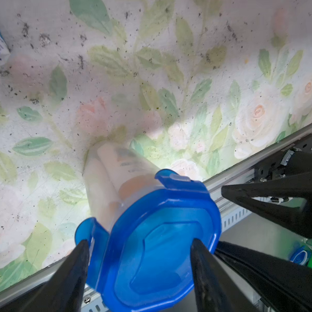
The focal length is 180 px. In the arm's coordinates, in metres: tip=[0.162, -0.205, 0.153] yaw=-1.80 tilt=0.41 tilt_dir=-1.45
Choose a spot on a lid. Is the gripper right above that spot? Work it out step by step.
Lid: at (157, 242)
Where the gripper would land: (138, 242)
Error right in the image ≈ 0.013 m
Error up in the image ≈ -0.006 m
Image right, in the arm's axes = (cos(yaw), sin(yaw)) = (cos(-1.80), sin(-1.80)) = (-0.227, -0.974)
Image up, in the arm's axes = (-sin(yaw), cos(yaw)) = (0.974, -0.227)
Move = error right · image right + error up · image up = 0.013 · (-0.227, -0.974) + (-0.006) · (0.974, -0.227) = (-0.009, -0.011) m
New position = tip + move = (0.162, -0.205) + (-0.009, -0.011) = (0.153, -0.216) m
Length of the move = √((-0.009)² + (-0.011)²) = 0.014 m
Lined up (within 0.02 m)? 0.014 < 0.02, so yes
